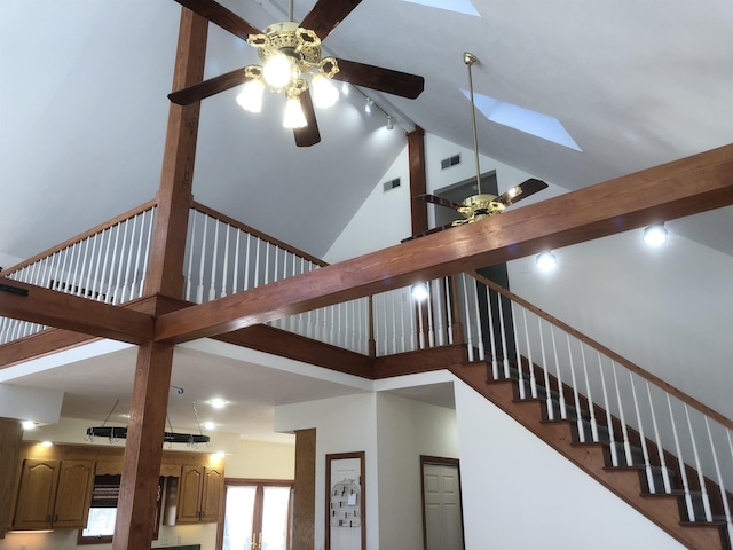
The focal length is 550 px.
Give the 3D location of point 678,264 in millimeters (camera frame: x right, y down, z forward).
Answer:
(3398, -118, 6027)

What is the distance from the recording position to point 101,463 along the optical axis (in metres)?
8.27

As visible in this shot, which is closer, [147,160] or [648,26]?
[648,26]

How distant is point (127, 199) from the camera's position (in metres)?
6.74

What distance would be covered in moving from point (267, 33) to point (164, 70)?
3739 millimetres

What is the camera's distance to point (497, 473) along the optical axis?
5070 millimetres

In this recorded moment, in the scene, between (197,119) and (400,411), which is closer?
(197,119)

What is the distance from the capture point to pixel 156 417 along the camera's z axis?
13.9 feet

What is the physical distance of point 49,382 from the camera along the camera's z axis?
5.58 m

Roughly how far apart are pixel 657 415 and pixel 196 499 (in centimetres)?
727

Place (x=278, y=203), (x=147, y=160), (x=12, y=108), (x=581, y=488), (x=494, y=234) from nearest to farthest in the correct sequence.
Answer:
(x=494, y=234)
(x=581, y=488)
(x=12, y=108)
(x=147, y=160)
(x=278, y=203)

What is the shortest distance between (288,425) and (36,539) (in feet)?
12.8

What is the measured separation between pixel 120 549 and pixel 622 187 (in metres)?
3.92

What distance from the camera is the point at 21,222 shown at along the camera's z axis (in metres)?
6.32

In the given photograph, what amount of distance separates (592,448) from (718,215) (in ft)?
7.54

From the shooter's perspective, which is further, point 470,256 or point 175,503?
point 175,503

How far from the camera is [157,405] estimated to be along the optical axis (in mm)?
4250

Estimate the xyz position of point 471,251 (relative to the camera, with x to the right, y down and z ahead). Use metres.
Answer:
(0.53, -0.12, 2.79)

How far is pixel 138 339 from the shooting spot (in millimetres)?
4238

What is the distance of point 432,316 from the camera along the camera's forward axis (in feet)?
22.5

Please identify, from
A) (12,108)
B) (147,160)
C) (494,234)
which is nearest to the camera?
(494,234)

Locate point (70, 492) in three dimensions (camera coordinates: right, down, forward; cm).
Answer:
(-415, 304, 776)

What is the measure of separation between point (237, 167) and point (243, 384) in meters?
2.99
